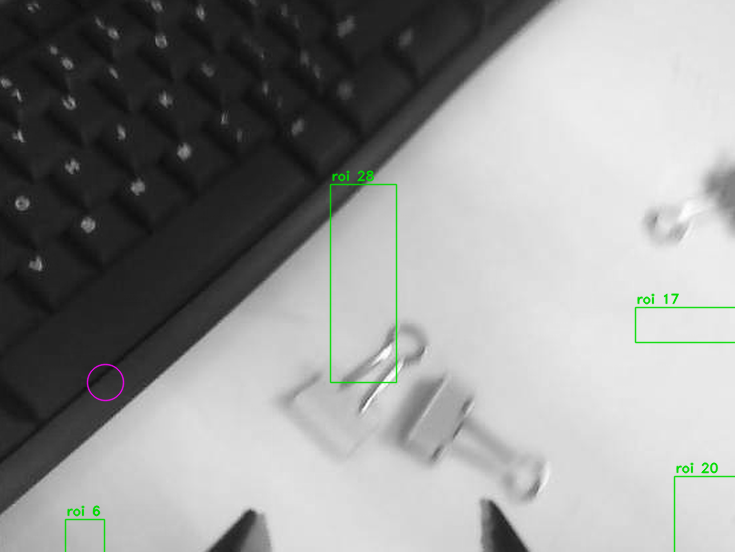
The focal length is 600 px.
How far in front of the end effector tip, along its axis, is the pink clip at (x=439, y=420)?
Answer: 0.085 meters
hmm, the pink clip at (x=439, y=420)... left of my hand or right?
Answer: right
